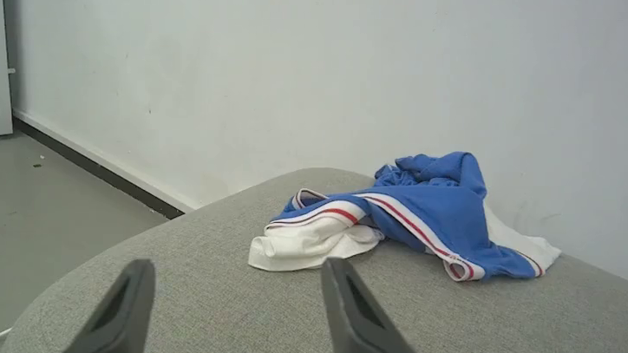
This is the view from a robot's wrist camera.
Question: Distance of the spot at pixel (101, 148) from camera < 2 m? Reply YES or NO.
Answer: YES

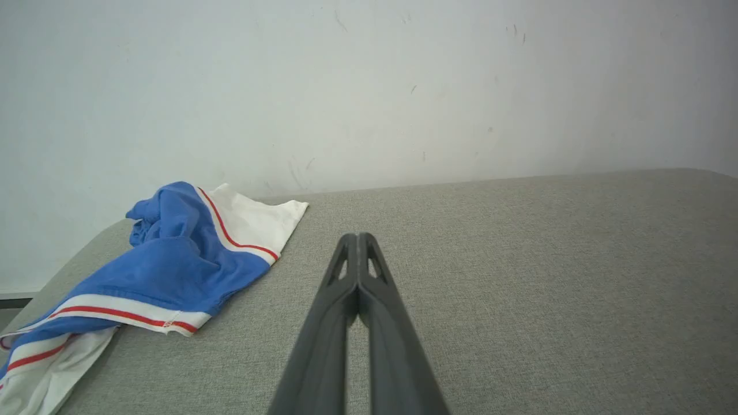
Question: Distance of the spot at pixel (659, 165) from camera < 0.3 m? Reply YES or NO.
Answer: NO

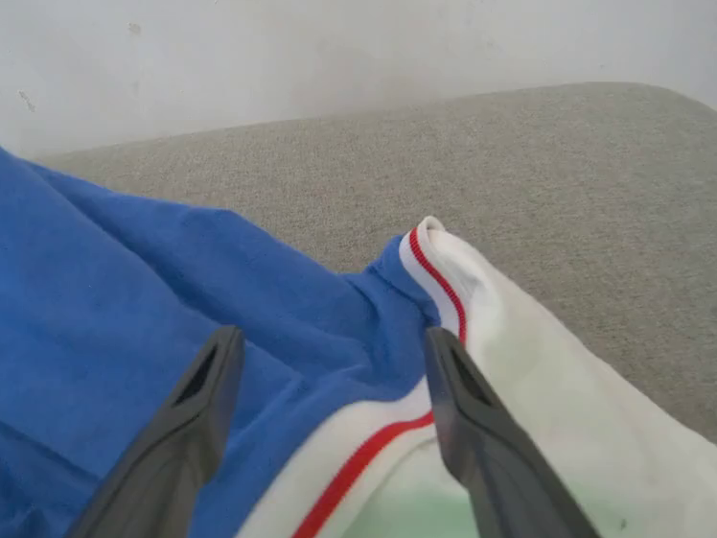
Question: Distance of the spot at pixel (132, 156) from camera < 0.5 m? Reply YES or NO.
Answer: YES

